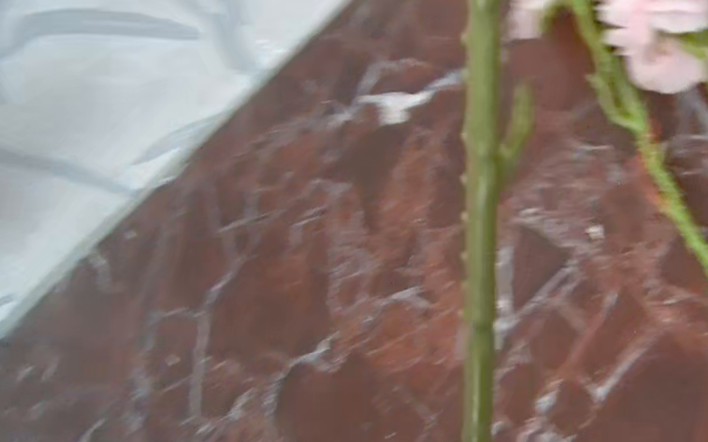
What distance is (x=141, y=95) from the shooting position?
0.564 m

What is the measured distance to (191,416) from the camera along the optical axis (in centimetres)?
50.4

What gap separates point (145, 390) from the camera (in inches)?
21.95

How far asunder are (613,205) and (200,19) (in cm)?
35.4

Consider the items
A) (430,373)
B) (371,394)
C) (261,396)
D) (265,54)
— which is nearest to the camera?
(430,373)

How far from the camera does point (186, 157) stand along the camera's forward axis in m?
0.580

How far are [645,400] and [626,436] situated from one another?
0.72 inches

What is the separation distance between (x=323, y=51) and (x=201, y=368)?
250 mm

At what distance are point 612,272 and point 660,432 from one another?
0.074m

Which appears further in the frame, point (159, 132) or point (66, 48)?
point (159, 132)

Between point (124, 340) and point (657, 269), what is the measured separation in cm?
48.3

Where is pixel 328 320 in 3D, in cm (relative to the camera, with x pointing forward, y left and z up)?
(41.7, 1.4, -6.4)

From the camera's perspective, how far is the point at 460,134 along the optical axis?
366 millimetres

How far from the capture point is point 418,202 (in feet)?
1.246

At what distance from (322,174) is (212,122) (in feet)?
0.534

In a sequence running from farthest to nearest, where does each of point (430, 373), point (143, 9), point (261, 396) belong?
1. point (143, 9)
2. point (261, 396)
3. point (430, 373)

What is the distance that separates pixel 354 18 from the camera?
45.6 cm

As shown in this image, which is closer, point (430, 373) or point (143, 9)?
point (430, 373)

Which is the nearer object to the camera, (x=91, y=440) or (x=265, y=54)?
(x=265, y=54)

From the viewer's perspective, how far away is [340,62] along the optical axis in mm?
457

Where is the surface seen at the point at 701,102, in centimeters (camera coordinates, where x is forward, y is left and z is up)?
(26.7, -16.5, 5.3)

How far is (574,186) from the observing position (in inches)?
12.06

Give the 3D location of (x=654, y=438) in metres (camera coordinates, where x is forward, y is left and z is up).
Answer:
(0.254, -0.137, -0.093)
